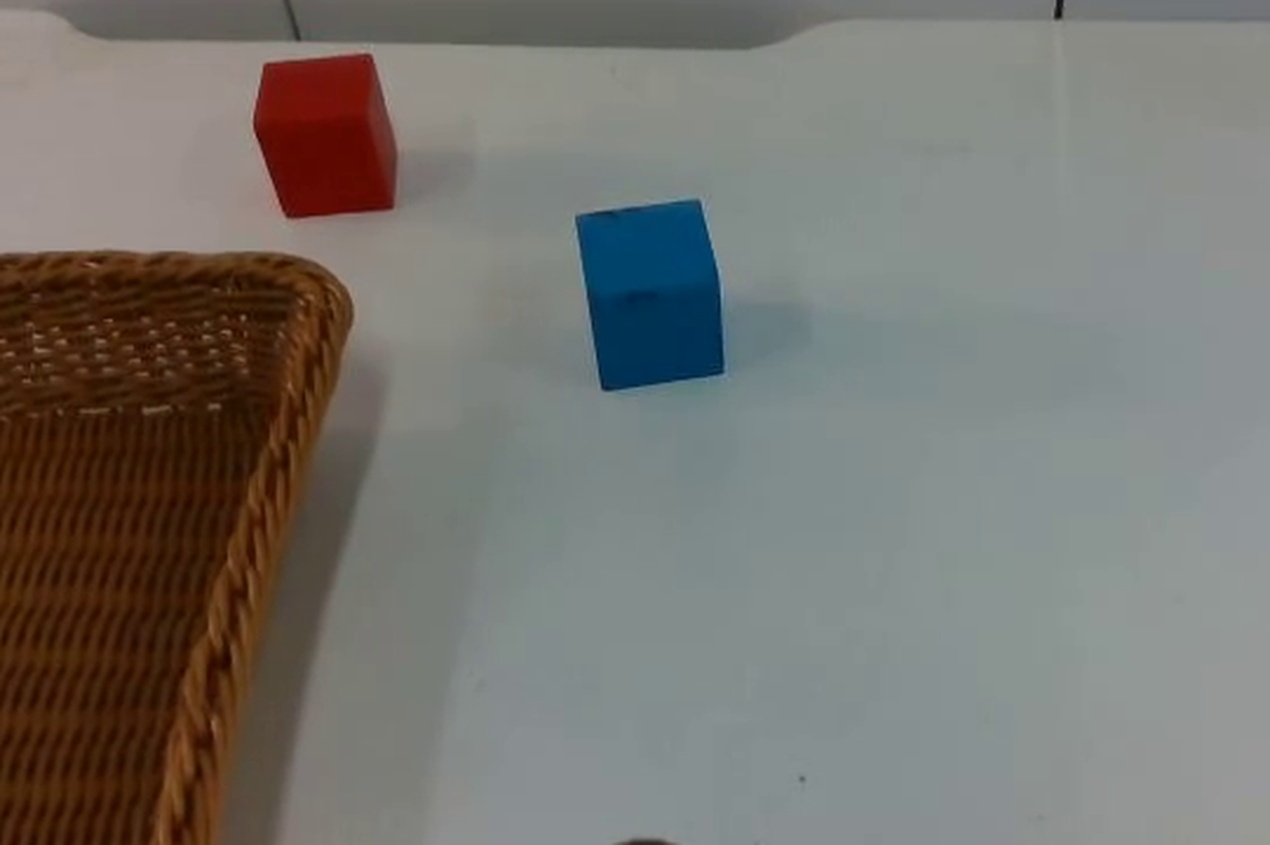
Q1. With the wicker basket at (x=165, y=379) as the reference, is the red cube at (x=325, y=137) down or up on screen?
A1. Up

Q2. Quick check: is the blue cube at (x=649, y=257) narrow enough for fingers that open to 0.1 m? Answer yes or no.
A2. Yes

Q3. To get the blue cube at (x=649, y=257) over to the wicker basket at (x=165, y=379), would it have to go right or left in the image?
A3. Left

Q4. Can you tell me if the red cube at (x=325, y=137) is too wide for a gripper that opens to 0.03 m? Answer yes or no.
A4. Yes

